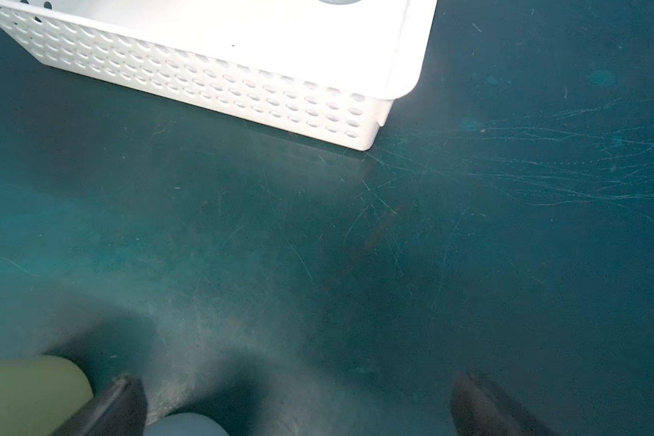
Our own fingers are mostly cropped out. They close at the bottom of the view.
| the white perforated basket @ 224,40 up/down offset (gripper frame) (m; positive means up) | +0.083 |
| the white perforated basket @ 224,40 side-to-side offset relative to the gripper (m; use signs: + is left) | +0.066 |
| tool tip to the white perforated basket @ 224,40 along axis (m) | 0.285 |
